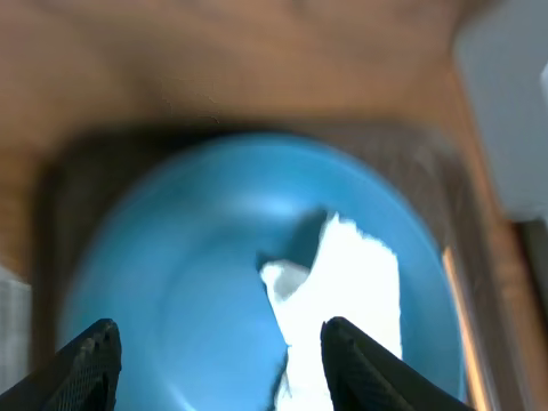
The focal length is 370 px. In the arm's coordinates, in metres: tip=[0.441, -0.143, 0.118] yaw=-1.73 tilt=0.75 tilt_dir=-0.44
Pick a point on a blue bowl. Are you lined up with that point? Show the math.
Blue bowl: pixel (220, 212)
Where the gripper would land if lowered straight down: (165, 319)
Offset right in the image ≈ 0.029 m
Offset up in the image ≈ 0.062 m
Image right, in the arm's axes = (cos(yaw), sin(yaw)) = (cos(-1.73), sin(-1.73)) = (-0.159, -0.987)
Image up, in the arm's axes = (-sin(yaw), cos(yaw)) = (0.987, -0.159)
Move = offset right × image right + offset up × image up = 0.029 × (-0.159, -0.987) + 0.062 × (0.987, -0.159) = (0.057, -0.038) m
New position = tip + move = (0.441, -0.143) + (0.057, -0.038) = (0.498, -0.181) m
Distance to move = √(0.057² + (-0.038)²) = 0.069 m
Lined up (within 0.02 m)? 0.069 ≥ 0.02, so no
